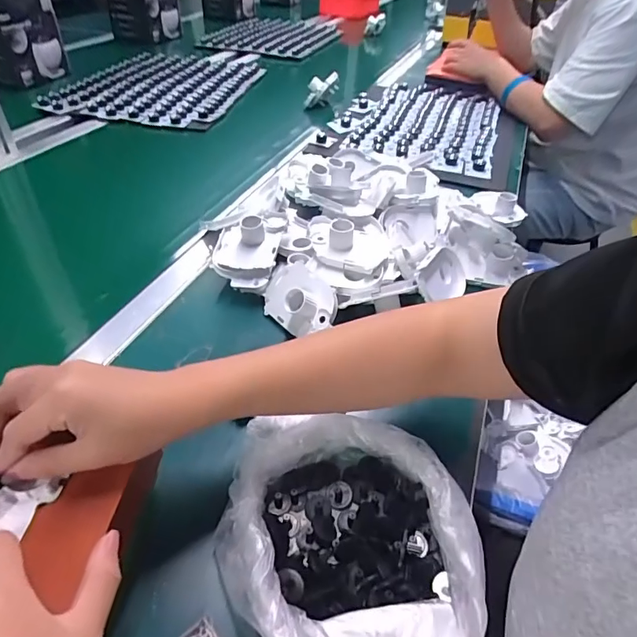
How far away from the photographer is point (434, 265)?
52.6 cm

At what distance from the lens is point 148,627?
29.2 cm

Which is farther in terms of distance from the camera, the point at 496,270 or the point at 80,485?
the point at 496,270

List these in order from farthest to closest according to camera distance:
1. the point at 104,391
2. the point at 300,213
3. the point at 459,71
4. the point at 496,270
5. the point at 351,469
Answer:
the point at 459,71 → the point at 300,213 → the point at 496,270 → the point at 351,469 → the point at 104,391

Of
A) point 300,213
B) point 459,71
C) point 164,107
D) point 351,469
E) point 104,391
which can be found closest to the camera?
point 104,391

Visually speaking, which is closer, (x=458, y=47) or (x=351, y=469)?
(x=351, y=469)

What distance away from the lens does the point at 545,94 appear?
36.55 inches

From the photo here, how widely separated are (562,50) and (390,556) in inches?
42.51

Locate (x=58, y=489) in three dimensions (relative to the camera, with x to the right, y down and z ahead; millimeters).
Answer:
(-155, 102, 276)

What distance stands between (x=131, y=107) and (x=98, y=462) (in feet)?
2.710

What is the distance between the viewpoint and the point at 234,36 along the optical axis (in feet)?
4.339

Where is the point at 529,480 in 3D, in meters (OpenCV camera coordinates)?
(0.267, 0.204, 0.584)

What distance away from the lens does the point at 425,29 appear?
150.3 centimetres

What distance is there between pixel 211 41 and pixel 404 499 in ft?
4.545

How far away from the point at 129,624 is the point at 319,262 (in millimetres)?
359

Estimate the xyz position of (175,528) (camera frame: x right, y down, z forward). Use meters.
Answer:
(-0.108, 0.158, 0.348)

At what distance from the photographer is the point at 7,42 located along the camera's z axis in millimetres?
922

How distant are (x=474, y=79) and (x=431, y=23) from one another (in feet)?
1.857

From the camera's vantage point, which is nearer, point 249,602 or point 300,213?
point 249,602

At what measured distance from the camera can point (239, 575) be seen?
0.290m

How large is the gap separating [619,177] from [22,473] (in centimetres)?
119.4

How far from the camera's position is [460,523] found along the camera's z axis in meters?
0.327

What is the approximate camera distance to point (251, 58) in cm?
122.2
